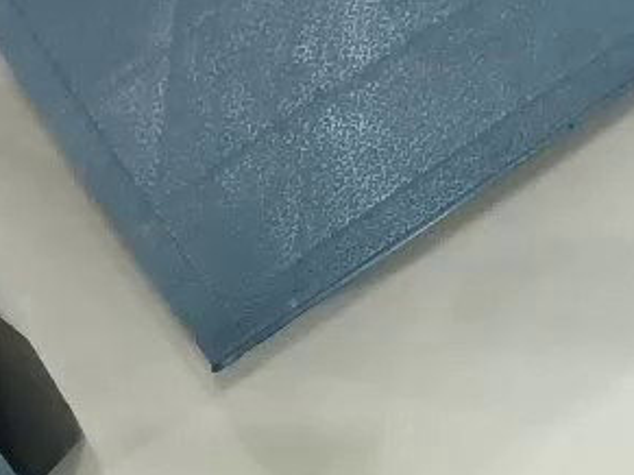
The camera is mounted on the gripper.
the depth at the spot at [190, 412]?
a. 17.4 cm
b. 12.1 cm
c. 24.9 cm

c

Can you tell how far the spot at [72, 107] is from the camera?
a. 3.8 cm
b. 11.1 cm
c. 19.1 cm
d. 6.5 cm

c

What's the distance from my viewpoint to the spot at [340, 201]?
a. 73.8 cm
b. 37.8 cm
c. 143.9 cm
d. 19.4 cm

d

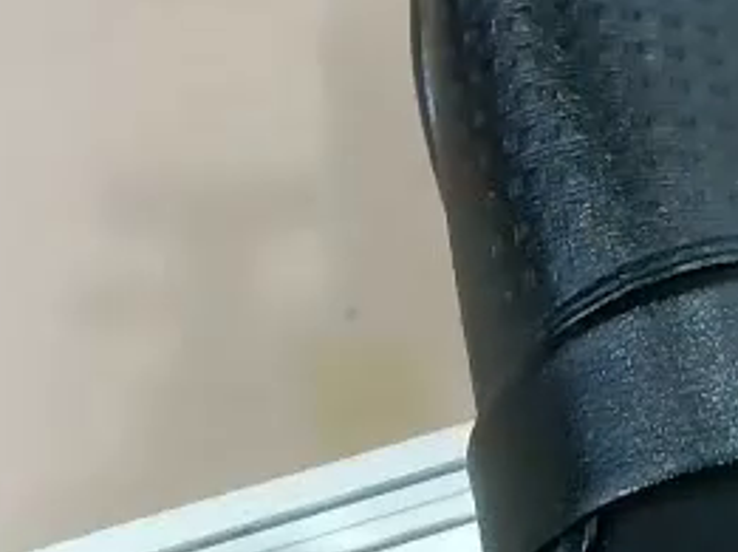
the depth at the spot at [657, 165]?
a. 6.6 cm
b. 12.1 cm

b

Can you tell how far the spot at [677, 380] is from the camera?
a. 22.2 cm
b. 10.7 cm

b

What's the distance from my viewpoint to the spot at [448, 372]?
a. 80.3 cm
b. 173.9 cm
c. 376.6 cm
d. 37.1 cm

d

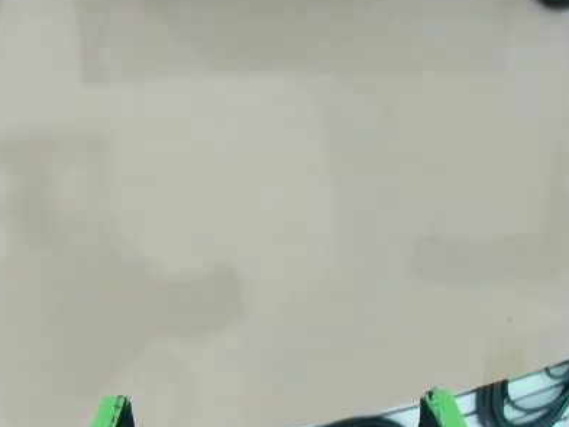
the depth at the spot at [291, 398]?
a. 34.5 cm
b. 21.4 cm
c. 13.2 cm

a

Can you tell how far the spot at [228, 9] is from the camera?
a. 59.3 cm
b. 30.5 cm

b

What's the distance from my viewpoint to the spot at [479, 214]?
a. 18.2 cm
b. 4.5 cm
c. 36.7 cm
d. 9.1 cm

c

